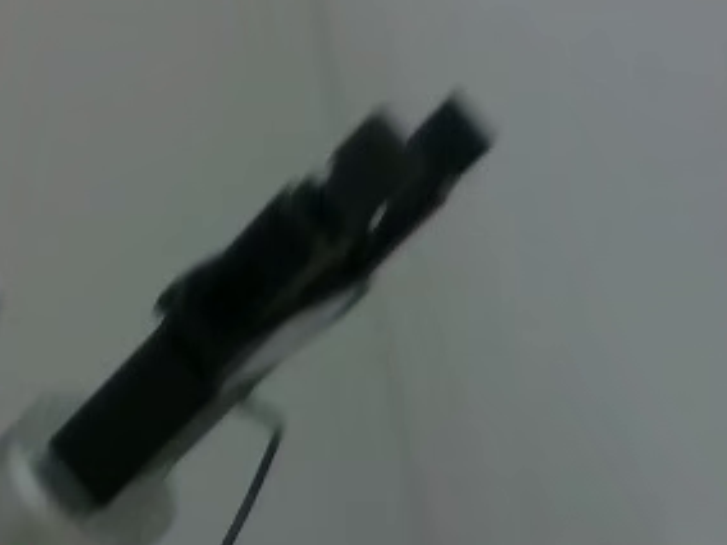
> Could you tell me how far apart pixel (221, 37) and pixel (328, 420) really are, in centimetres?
About 25.7 cm.
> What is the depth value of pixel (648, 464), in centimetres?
About 86.8 cm.
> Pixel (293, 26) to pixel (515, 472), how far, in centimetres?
About 33.0 cm.
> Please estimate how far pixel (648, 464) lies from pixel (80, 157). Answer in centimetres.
About 39.6 cm.
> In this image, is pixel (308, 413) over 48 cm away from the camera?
Yes.
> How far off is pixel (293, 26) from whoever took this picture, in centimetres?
About 99.8 cm.
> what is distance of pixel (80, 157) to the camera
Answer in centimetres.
About 97.2 cm.
